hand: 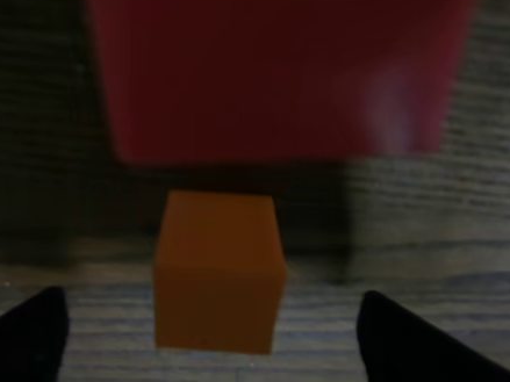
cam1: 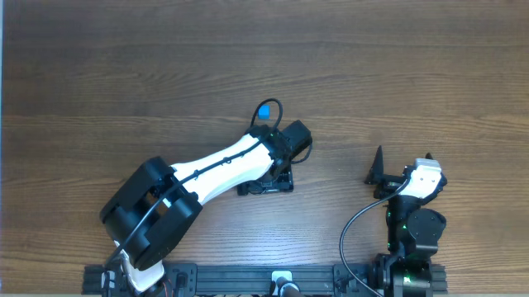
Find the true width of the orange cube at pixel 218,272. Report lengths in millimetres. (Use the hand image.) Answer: 25
